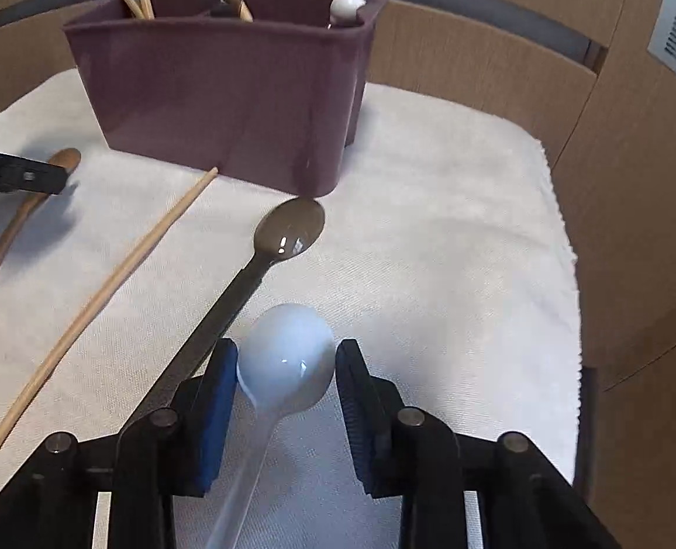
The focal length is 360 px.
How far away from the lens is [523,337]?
6.47 inches

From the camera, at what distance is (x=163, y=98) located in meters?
0.167

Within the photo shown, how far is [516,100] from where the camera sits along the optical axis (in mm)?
279

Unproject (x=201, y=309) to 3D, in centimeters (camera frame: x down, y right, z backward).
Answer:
(1.7, -6.4, -16.2)

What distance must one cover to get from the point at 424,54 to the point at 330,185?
0.567 ft

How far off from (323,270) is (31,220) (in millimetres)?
199

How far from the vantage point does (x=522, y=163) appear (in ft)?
0.810

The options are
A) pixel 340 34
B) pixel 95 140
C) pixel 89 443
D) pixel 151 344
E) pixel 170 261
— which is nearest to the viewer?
pixel 89 443

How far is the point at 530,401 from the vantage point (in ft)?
0.485

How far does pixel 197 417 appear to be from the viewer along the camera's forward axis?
7.9cm

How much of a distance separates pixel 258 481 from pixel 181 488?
0.227 ft

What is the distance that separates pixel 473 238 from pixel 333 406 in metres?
0.122

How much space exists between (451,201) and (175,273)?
0.167 meters

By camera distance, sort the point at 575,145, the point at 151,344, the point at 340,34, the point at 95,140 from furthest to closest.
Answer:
the point at 575,145 → the point at 95,140 → the point at 151,344 → the point at 340,34

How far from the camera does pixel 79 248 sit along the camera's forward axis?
0.169 metres

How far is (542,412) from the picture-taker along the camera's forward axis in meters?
0.147

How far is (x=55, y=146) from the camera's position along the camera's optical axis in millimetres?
217

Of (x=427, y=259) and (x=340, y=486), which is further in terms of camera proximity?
(x=427, y=259)

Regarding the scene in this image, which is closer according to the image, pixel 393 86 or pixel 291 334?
pixel 291 334

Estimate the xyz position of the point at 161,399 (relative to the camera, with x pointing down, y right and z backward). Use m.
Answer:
(0.055, -0.074, -0.135)

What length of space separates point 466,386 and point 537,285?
0.077 m

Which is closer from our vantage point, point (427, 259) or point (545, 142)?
point (427, 259)

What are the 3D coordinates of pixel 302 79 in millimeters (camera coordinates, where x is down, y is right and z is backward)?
(-86, -13, -143)
